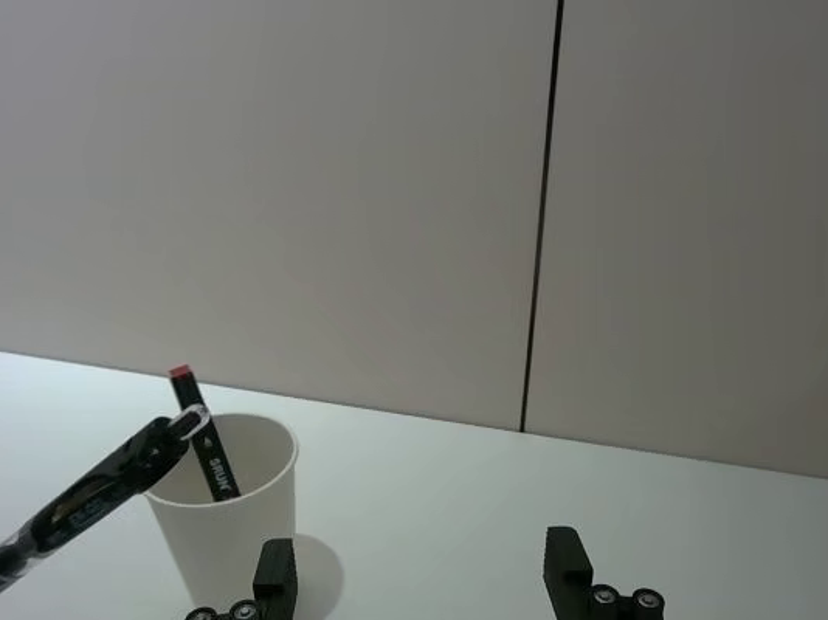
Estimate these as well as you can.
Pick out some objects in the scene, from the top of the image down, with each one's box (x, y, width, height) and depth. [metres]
black marker: [169, 364, 71, 138], 0.365 m
white cup: [147, 414, 151, 198], 0.319 m

